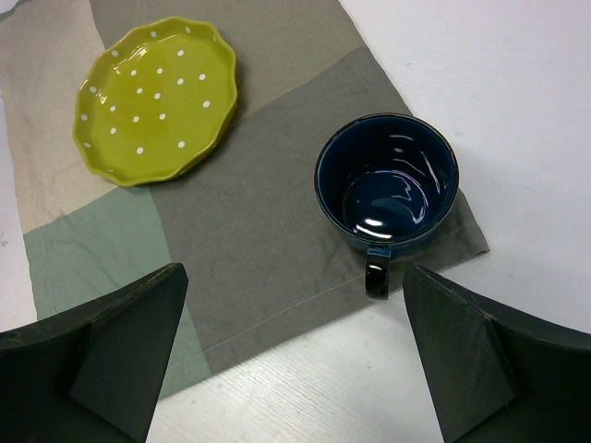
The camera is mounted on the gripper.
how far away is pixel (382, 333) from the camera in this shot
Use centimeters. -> It's roughly 28.4 cm from the lens.
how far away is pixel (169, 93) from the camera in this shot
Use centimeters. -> It's roughly 39.0 cm from the lens.
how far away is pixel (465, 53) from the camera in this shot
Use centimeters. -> It's roughly 32.5 cm from the lens.
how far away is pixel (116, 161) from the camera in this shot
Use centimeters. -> It's roughly 38.5 cm from the lens.
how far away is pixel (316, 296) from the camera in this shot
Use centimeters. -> It's roughly 29.9 cm from the lens.
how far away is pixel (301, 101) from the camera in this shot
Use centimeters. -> It's roughly 35.0 cm from the lens.
